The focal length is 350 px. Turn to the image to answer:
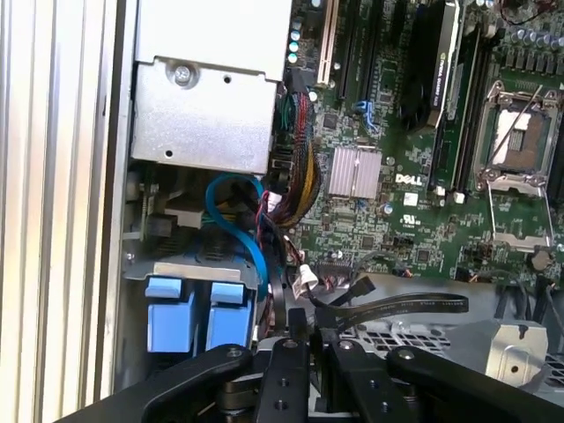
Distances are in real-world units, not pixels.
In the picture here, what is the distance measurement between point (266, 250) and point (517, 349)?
0.690 feet

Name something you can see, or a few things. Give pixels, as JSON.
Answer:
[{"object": "flat black wire", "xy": [397, 306]}, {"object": "blue disk wire", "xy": [258, 256]}]

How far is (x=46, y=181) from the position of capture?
30.9 cm

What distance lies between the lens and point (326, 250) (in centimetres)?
32.3

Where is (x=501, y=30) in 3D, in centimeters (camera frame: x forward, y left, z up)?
(29.0, -18.5, 15.6)

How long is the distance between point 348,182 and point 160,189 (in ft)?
0.560

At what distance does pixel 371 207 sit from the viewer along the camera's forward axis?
321 millimetres

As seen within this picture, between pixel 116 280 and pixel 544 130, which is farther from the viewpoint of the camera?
pixel 544 130

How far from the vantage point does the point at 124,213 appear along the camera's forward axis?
0.554 ft

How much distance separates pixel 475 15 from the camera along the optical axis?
0.293 m

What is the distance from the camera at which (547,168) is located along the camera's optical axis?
1.094 feet

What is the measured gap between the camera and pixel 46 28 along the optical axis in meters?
0.293

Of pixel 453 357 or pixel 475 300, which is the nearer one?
pixel 453 357

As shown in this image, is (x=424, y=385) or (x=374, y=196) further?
(x=374, y=196)

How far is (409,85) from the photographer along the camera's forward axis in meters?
0.274

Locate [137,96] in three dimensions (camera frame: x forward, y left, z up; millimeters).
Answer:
(154, 64, 53)

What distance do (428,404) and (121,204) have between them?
14.0 centimetres

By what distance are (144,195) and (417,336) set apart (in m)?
0.297
